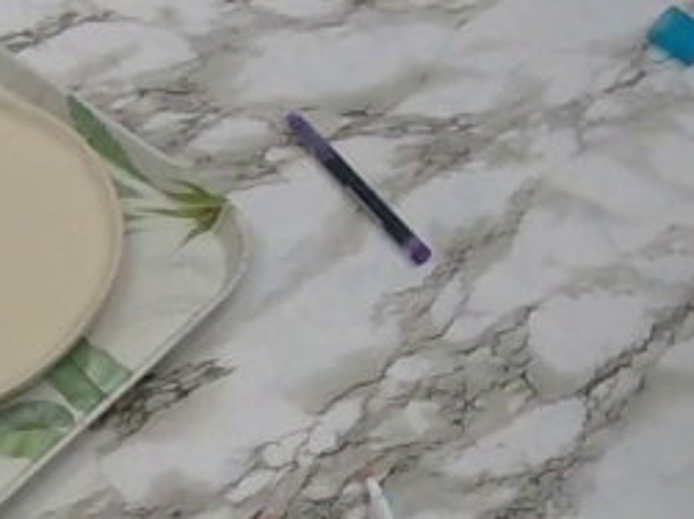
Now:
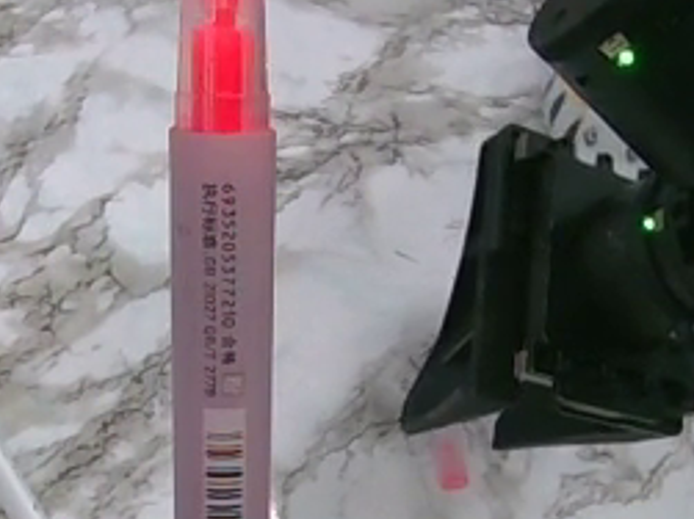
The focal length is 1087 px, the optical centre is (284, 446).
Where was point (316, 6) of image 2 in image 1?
out of view
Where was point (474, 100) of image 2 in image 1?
out of view
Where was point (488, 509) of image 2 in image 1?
out of view
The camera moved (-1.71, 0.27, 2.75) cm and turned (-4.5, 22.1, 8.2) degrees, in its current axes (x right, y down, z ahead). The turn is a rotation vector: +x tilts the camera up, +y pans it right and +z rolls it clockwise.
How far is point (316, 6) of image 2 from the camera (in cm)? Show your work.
Same point in image 1: out of view, so can't triangulate
Depth ≈ 60.5 cm
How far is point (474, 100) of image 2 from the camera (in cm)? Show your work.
Same point in image 1: out of view, so can't triangulate
Depth ≈ 61.0 cm
